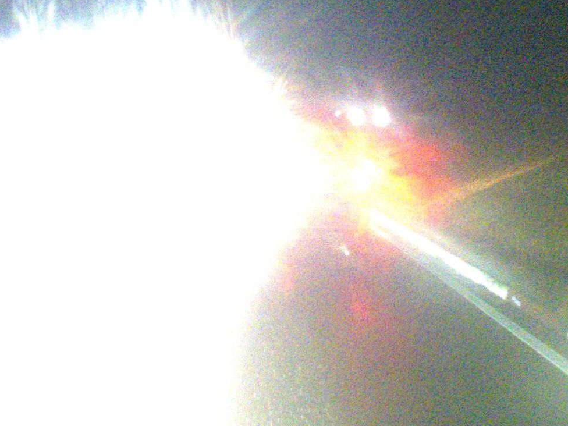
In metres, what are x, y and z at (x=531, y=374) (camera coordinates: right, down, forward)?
(1.59, 1.03, 12.82)

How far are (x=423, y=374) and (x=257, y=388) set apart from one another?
1.16 m

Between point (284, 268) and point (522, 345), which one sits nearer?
point (522, 345)

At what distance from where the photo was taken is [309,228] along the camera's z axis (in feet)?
73.7

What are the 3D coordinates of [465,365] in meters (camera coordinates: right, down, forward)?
(1.21, 1.01, 13.29)

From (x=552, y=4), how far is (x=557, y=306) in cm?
3263

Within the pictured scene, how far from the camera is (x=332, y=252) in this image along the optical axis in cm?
2237

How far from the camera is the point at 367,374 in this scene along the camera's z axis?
12532 millimetres

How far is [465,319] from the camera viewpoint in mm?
16427

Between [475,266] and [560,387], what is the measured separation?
33.4 feet

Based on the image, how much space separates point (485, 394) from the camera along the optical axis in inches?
461

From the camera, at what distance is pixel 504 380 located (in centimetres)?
1256

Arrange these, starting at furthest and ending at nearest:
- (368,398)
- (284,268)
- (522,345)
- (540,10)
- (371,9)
1. (371,9)
2. (540,10)
3. (284,268)
4. (522,345)
5. (368,398)

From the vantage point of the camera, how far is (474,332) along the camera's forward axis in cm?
1573

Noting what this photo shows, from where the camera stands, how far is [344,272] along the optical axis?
73.2 feet

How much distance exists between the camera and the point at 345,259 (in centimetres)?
2243

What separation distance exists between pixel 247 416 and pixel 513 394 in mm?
1913

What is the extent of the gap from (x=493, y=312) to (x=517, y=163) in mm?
25616

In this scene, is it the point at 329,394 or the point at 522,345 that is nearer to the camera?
the point at 329,394

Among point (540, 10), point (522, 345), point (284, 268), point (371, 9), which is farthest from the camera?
point (371, 9)

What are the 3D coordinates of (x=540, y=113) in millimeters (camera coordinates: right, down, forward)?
(6590, -2539, 51131)

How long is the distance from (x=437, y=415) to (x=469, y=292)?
8894mm

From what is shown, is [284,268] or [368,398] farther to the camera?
[284,268]
